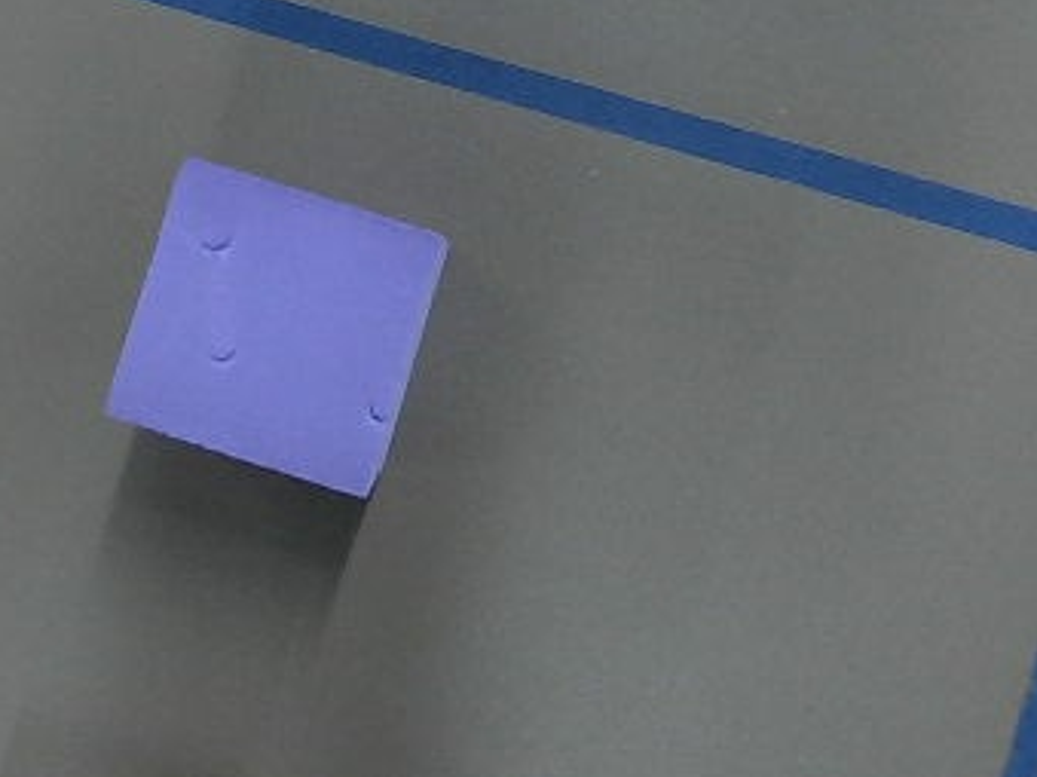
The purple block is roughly 62 millimetres across.
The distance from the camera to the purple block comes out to 312 millimetres.
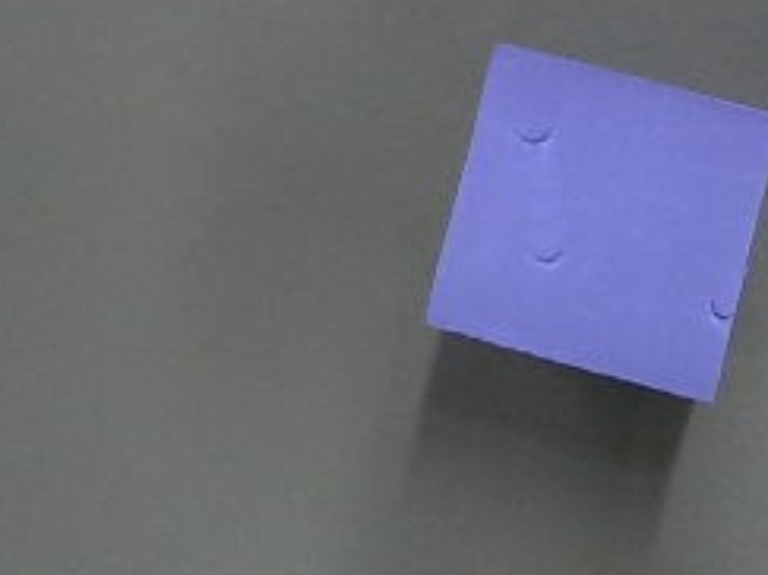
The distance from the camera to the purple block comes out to 299 millimetres.
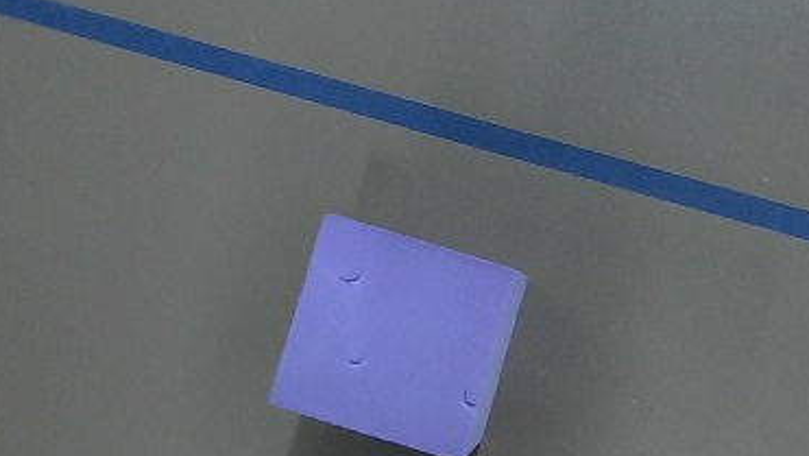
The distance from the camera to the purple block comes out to 304 millimetres.
